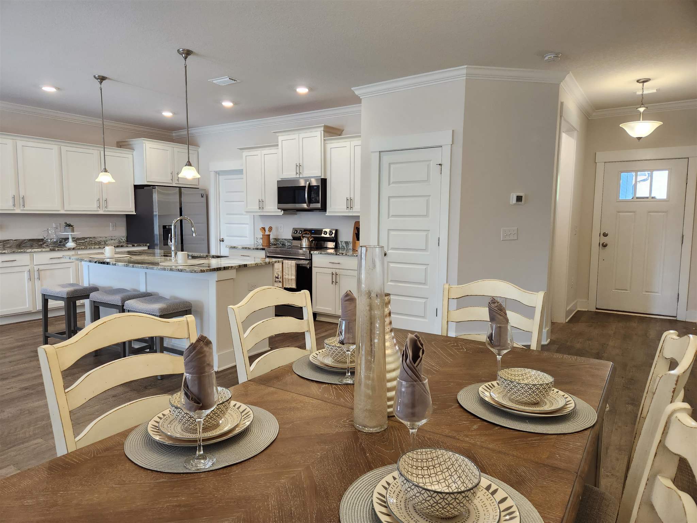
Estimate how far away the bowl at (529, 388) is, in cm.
135.9
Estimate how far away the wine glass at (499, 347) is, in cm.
156.5
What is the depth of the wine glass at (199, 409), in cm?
106.5
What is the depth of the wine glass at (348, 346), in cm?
153.3
